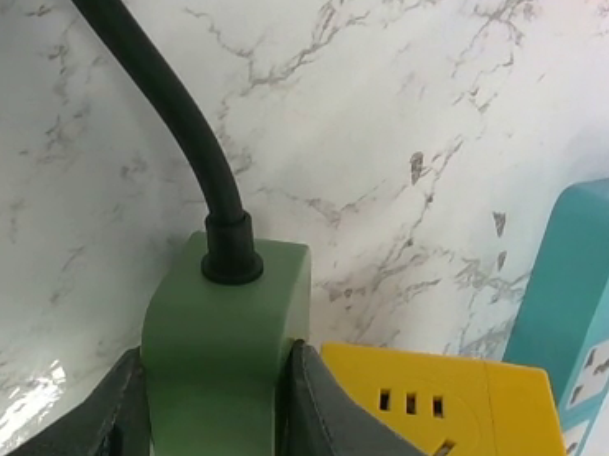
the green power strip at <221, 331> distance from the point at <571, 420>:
237 mm
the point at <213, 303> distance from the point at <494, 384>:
78 mm
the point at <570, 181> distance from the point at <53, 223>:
219 mm
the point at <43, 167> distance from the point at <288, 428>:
76 mm
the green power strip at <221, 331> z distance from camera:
128 mm
